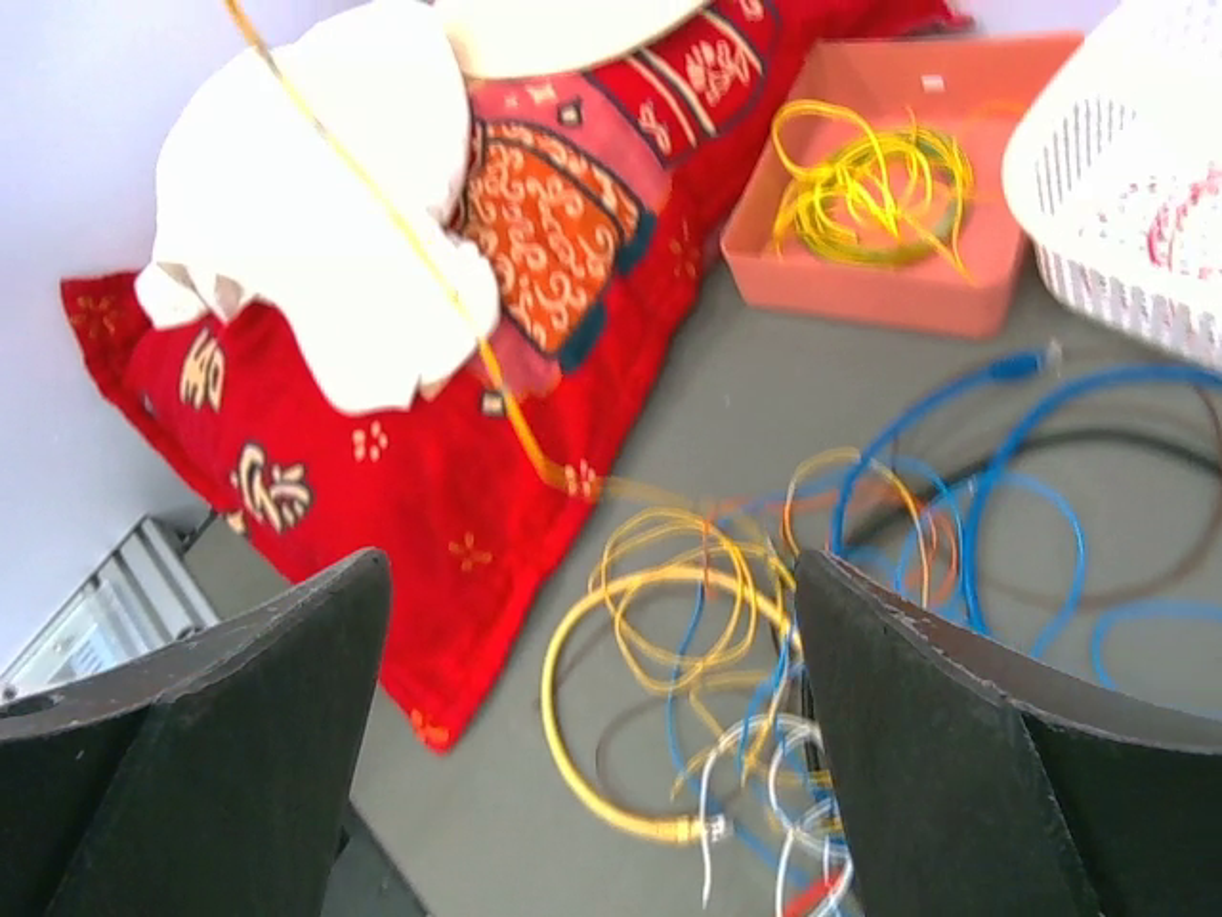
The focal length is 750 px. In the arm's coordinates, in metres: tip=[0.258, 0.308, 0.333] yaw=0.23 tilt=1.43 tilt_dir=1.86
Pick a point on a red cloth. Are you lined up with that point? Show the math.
Red cloth: pixel (430, 482)
Where the gripper would land if it went straight down: (812, 787)
Offset right in the picture ≈ -0.208 m
Offset up in the picture ≈ 0.182 m
Picture right, in the arm's axes = (cos(yaw), sin(yaw)) = (cos(0.23), sin(0.23)) = (0.974, 0.228)
Picture up, in the arm's axes = (-sin(yaw), cos(yaw)) = (-0.228, 0.974)
Move = offset right × picture right + offset up × picture up = -0.208 × (0.974, 0.228) + 0.182 × (-0.228, 0.974) = (-0.244, 0.130) m
New position = tip + move = (0.258, 0.308) + (-0.244, 0.130) = (0.014, 0.438) m
Distance to move = √((-0.244)² + 0.130²) = 0.276 m
Lined up (within 0.02 m)? 0.276 ≥ 0.02, so no
